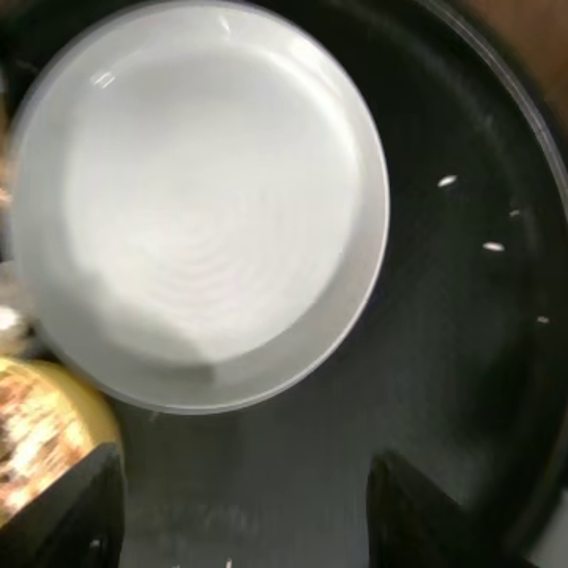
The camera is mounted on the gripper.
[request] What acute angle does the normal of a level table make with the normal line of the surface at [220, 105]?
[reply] 1 degree.
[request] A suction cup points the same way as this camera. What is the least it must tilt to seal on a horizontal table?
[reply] 9 degrees.
